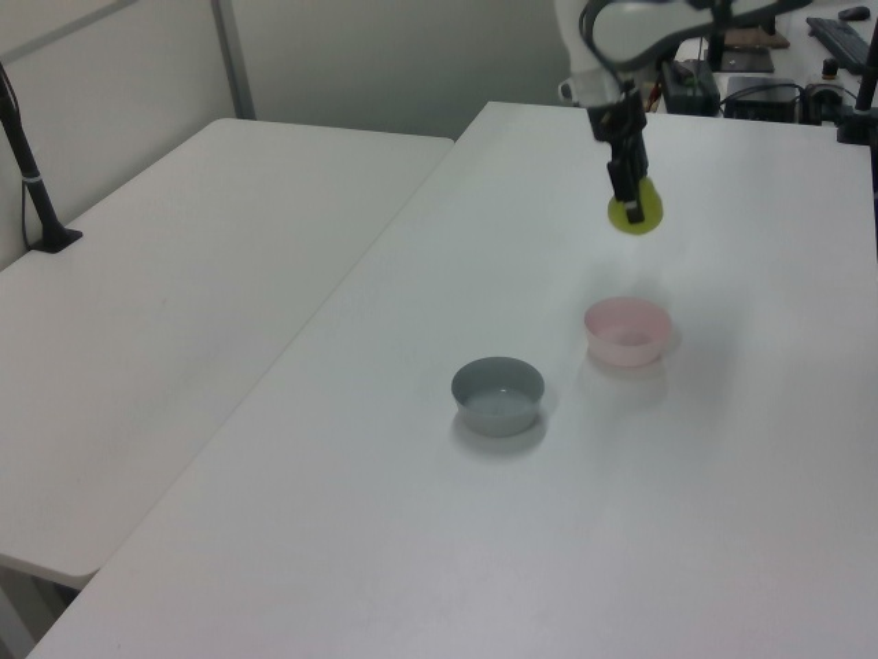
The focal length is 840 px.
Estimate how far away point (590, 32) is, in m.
0.979
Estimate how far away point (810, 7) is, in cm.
88.8
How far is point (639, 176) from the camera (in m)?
1.151
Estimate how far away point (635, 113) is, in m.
1.120
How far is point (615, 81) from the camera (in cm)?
109.0
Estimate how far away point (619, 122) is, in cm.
112.1
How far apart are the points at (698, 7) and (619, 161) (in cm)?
24.9
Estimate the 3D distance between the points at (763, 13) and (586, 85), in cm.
26.2
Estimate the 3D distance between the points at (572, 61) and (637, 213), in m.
0.226
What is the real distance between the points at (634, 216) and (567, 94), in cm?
19.7
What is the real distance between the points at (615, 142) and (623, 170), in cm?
4.5
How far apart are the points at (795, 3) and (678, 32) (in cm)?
12.1
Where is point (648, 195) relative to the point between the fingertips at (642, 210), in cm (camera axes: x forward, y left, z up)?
2.0, -1.3, 2.5
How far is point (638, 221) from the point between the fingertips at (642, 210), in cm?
3.9
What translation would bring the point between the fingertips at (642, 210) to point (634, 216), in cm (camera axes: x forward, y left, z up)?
-3.9, 2.1, -1.3
